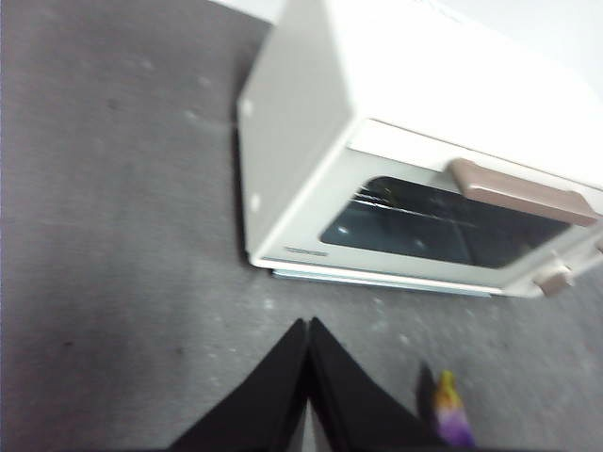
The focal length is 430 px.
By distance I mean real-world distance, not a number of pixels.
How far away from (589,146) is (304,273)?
255 mm

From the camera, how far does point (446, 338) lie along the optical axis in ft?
1.478

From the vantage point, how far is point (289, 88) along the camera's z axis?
0.332 m

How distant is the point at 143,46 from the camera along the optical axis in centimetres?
50.6

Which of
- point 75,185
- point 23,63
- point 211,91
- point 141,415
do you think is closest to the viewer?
point 141,415

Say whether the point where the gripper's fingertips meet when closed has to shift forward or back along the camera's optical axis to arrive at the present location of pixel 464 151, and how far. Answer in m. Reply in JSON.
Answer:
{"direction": "forward", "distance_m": 0.148}

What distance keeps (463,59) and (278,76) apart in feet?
0.483

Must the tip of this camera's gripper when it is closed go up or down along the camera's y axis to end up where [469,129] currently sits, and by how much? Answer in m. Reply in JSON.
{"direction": "up", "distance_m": 0.090}

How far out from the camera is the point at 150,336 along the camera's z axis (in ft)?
1.037

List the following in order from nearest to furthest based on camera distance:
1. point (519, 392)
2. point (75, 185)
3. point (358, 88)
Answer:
point (358, 88) < point (75, 185) < point (519, 392)

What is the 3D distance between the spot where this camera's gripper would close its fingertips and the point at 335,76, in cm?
18.9

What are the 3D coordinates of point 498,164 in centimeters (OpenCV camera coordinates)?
(12.6, -4.1, 28.5)

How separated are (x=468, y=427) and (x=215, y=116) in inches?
15.95

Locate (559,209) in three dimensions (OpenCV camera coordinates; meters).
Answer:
(0.172, -0.012, 0.296)

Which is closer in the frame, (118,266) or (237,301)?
(118,266)

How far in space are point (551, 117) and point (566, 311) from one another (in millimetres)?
346

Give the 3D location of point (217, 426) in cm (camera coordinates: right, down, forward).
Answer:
(-1.5, 3.4, 7.3)

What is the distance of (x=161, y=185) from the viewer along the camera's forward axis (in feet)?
1.315

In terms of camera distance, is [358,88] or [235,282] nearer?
[358,88]

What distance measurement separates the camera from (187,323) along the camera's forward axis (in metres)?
0.334

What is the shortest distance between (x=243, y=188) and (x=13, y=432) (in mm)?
245

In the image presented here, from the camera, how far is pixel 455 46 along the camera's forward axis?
34.1 cm

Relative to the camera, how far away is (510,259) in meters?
0.427

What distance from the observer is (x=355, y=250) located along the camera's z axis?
0.367 m

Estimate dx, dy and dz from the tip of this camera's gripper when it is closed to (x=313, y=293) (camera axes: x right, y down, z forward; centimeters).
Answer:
(0.3, 3.4, 28.3)

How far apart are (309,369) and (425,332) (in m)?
0.362
